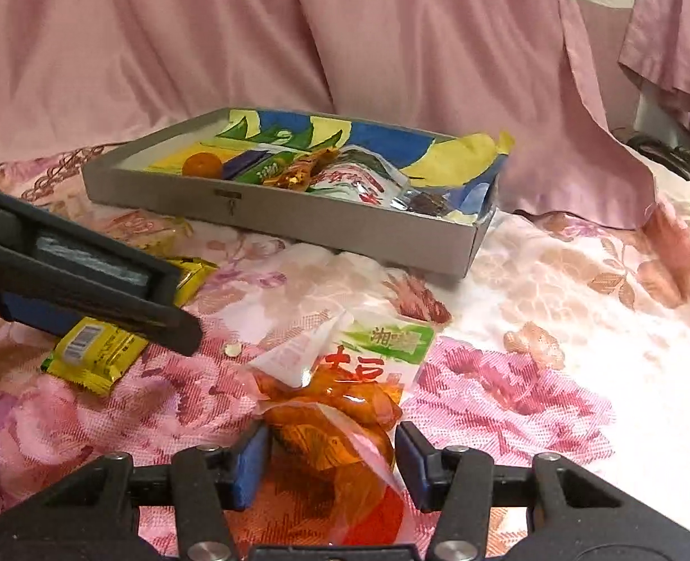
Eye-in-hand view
[INFO] closer to viewer the spot at (655, 474) vs the spot at (235, 131): The spot at (655, 474)
[INFO] closer to camera (the spot at (466, 248) vs the spot at (459, 59)): The spot at (466, 248)
[INFO] sensor-to-spot at (423, 411) distance: 18 centimetres
[INFO] range to the spot at (628, 472): 15 centimetres
